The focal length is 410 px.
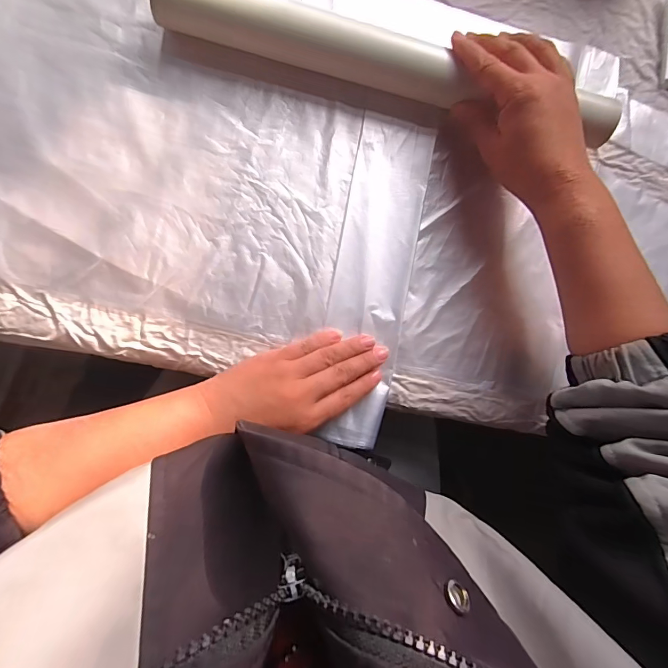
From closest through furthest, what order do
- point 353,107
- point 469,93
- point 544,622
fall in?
point 544,622 < point 469,93 < point 353,107

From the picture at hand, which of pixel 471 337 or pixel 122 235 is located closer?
pixel 122 235

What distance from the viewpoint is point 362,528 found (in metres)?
0.15

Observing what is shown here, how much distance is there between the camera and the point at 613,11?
0.35 metres

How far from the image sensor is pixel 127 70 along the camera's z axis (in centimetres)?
30.6

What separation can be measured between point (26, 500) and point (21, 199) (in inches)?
8.10

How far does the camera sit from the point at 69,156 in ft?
0.98

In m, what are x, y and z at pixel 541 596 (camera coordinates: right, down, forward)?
(0.105, 0.132, 0.205)

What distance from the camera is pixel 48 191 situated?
11.77 inches

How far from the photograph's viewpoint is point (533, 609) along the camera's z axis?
8.00 inches

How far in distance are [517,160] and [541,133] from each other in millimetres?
21

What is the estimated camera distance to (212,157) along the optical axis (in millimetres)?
313

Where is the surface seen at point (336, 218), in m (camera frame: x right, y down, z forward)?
(0.002, -0.094, 0.327)

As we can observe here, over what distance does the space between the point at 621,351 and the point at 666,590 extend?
128 millimetres

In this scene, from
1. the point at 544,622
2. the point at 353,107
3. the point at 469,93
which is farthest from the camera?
the point at 353,107

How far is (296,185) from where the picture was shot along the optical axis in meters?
0.32

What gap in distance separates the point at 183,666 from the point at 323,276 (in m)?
0.25

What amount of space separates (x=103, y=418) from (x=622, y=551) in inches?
12.10

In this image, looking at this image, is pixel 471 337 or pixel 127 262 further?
pixel 471 337

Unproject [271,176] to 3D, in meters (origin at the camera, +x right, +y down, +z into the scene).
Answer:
(-0.049, -0.125, 0.320)

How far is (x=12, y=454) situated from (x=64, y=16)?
306 mm

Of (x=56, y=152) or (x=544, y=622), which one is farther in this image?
(x=56, y=152)

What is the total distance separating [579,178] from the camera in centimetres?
26.5
